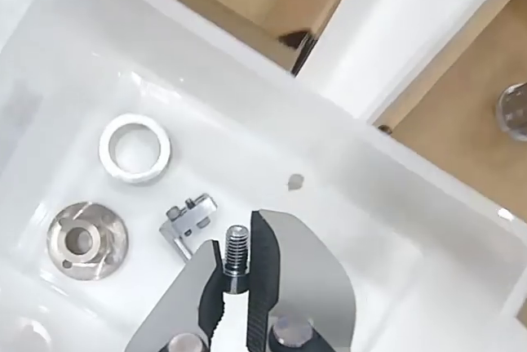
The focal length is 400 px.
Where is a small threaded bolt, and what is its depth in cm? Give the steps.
Location: (233, 268)
Edge pixels: (233, 293), (238, 225)
Span in pixels = √((238 - 233)² + (293 - 225)²) = 68 px
True span ≈ 2.0 cm
Depth = focal length · true span / span in pixels = 400 · 2.0 / 68 = 11.8 cm
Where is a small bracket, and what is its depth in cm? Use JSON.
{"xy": [186, 220], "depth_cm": 26.9}
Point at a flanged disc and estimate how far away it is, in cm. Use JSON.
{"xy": [86, 238], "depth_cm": 27.3}
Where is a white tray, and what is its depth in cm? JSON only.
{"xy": [475, 251], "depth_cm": 23.3}
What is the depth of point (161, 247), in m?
0.287
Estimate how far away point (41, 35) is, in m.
0.201
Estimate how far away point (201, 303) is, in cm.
9.7
